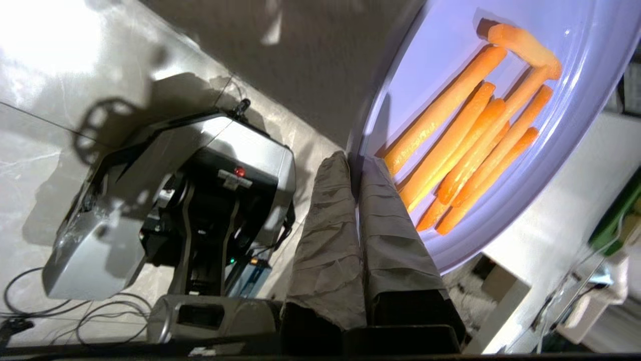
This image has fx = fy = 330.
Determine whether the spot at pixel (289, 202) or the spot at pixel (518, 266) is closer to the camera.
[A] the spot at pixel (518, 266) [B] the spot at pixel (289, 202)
A
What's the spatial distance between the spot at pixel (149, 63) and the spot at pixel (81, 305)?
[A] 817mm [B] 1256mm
A
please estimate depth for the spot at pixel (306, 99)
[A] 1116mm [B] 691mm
A
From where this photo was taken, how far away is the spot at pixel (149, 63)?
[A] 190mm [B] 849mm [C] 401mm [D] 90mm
B
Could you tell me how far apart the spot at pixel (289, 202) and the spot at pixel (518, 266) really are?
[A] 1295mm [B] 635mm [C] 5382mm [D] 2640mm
B
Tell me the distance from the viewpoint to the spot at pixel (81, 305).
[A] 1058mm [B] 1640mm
A
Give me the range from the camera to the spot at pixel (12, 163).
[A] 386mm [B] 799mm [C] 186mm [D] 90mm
B
